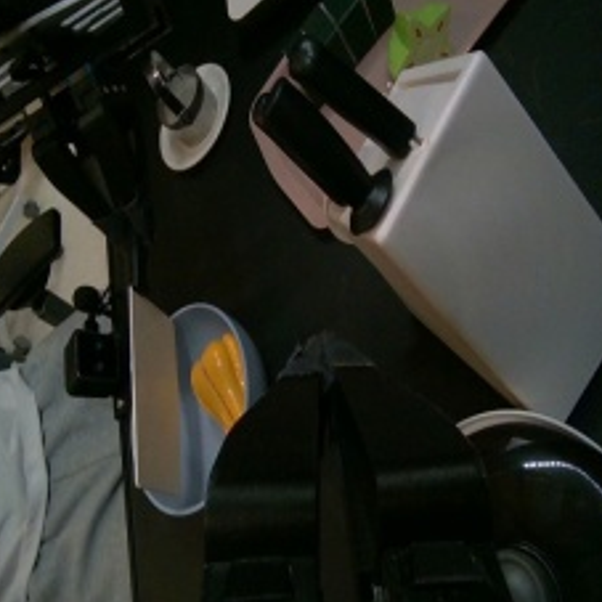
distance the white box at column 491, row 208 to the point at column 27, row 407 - 28.4 inches
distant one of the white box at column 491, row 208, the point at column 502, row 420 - The point at column 502, row 420
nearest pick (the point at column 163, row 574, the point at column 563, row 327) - The point at column 563, row 327
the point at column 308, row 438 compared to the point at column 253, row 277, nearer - The point at column 308, row 438
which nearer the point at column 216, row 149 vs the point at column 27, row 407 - The point at column 216, row 149
